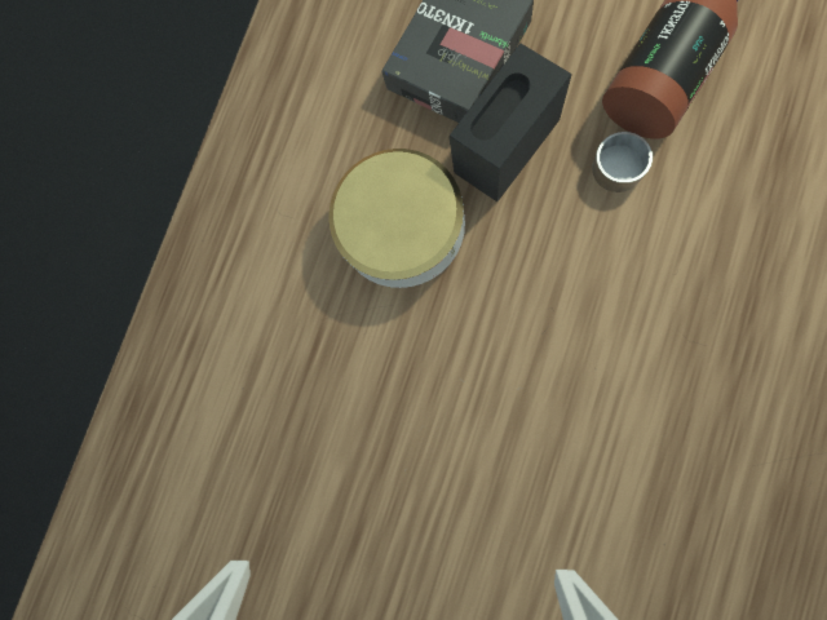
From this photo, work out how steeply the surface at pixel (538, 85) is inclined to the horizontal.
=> 0 deg.
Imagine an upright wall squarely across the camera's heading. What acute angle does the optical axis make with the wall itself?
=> 11 deg.
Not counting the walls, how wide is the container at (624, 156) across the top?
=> 3 centimeters.
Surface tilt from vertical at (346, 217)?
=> 90 deg.
